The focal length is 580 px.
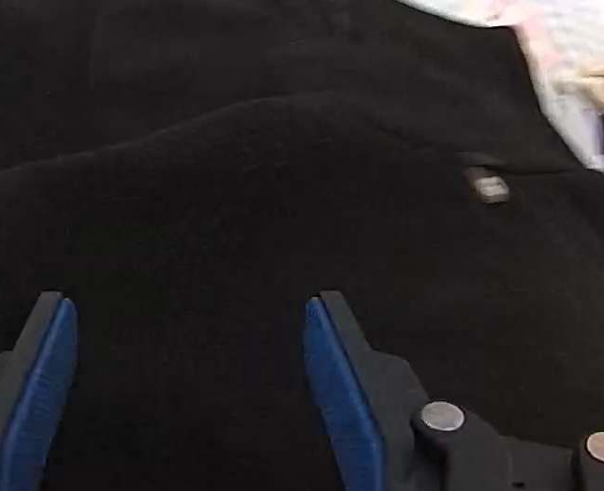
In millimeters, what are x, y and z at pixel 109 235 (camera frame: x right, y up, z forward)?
(-67, 3, 194)

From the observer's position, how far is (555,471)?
0.077 meters

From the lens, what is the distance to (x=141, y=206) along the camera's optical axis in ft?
0.668

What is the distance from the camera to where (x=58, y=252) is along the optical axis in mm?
183

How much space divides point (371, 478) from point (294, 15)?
336 millimetres

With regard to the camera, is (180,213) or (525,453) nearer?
(525,453)

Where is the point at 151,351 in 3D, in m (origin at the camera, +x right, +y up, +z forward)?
(-0.049, -0.036, 0.185)

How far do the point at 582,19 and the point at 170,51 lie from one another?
2.168 ft

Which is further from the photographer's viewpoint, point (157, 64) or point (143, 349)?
point (157, 64)

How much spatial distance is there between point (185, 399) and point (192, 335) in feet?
0.075

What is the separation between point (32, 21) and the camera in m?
0.257

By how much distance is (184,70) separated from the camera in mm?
288

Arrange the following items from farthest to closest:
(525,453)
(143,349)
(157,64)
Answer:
(157,64) → (143,349) → (525,453)

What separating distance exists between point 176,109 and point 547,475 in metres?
0.241

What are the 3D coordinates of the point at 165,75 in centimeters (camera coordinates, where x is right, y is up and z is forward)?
(-6.9, 8.7, 28.0)

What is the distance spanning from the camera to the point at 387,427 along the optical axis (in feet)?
0.272

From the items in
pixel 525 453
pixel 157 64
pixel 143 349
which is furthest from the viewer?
pixel 157 64

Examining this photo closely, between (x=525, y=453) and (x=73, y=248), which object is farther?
(x=73, y=248)

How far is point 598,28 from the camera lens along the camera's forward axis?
0.698 metres

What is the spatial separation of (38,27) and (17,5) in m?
0.021

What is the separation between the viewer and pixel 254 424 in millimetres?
187

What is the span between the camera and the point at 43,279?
0.176 m
